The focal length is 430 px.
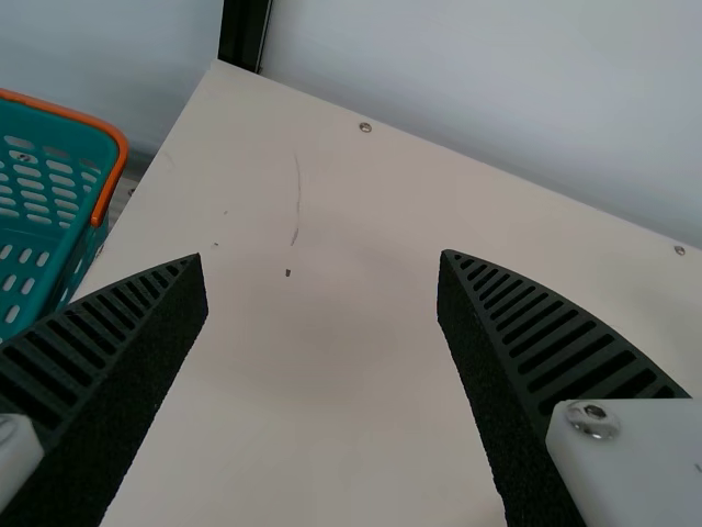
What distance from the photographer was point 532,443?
7.3 cm

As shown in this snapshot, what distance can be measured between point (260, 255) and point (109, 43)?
1.119 feet

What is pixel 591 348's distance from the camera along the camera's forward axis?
86mm

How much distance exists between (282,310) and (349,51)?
29.8 cm

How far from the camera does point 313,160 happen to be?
40.7 centimetres

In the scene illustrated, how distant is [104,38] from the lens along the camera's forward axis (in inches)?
18.52

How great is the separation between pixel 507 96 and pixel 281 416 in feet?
1.378

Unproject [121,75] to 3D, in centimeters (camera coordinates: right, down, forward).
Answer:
(-27.5, -21.7, 50.7)

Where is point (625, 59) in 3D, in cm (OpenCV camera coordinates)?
(28.7, -20.5, 44.2)

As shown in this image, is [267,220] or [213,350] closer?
[213,350]

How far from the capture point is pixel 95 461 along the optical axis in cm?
8.0

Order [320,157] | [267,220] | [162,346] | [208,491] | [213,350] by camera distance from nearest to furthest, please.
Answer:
1. [162,346]
2. [208,491]
3. [213,350]
4. [267,220]
5. [320,157]

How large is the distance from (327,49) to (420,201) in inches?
7.59

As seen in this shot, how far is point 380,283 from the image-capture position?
35.9 centimetres

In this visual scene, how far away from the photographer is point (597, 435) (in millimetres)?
65

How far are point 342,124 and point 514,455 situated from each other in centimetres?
41.1

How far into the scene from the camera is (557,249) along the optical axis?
1.538 feet

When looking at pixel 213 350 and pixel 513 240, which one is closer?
pixel 213 350

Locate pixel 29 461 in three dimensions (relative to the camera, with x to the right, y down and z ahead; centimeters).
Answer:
(-4.8, 3.1, 6.3)

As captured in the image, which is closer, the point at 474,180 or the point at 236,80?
the point at 236,80

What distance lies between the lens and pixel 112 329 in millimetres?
96

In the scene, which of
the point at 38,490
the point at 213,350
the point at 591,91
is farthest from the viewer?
the point at 591,91

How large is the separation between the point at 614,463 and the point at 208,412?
247 mm
